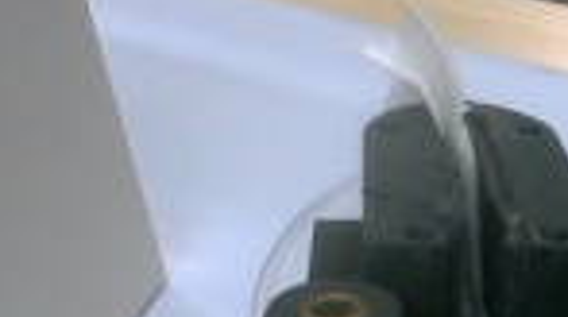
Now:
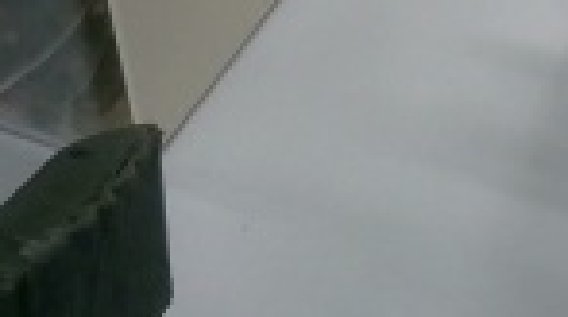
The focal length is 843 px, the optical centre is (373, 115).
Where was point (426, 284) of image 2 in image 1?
out of view
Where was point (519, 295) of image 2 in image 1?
out of view
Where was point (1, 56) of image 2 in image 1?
out of view
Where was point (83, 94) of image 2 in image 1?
out of view
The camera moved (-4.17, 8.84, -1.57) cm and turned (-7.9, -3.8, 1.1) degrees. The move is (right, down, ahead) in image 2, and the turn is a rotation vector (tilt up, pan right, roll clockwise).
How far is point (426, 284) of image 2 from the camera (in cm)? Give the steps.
Match in image 1: out of view, so can't triangulate
Estimated depth: about 17.7 cm
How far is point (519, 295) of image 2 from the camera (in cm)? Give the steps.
Match in image 1: out of view, so can't triangulate
Estimated depth: about 17.4 cm
